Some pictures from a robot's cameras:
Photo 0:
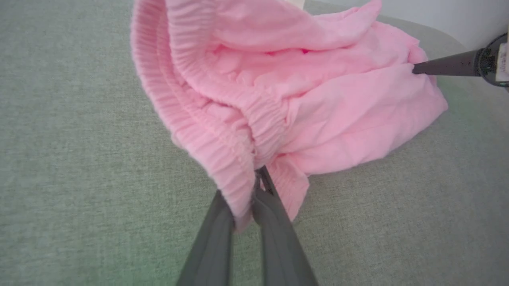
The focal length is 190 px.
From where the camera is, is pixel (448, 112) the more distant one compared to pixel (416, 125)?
yep
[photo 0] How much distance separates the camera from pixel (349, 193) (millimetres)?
around 139 mm
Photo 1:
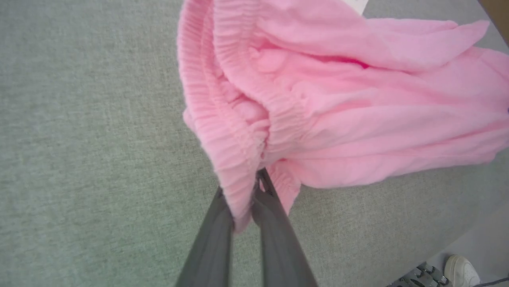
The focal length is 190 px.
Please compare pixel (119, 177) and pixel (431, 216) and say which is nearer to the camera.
pixel (119, 177)
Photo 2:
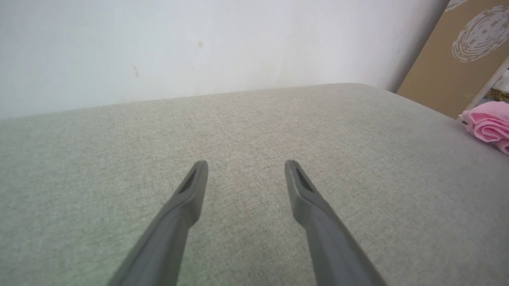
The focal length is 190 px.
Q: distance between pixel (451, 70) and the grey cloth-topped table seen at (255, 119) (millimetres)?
around 914 mm
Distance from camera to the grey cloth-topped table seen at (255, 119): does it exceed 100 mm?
yep
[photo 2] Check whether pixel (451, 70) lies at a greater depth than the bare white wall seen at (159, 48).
yep
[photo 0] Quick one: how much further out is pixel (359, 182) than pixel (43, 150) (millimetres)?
around 40 mm
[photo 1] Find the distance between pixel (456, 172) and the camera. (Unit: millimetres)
around 191 mm
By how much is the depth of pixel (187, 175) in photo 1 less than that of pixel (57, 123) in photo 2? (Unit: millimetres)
64 mm
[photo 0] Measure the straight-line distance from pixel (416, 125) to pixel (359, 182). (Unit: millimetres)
around 84 mm
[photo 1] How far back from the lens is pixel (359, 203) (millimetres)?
around 151 mm
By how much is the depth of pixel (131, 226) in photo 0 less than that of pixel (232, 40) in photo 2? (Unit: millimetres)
313 mm
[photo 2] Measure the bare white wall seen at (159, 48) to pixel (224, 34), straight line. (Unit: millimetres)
around 132 mm
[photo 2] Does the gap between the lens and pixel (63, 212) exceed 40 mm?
yep
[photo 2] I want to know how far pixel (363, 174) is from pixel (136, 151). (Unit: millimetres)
around 190 mm
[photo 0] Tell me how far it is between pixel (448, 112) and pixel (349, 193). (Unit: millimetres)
around 203 mm
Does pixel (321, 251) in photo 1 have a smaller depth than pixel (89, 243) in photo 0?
nope
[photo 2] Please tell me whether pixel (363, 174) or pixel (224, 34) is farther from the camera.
pixel (224, 34)
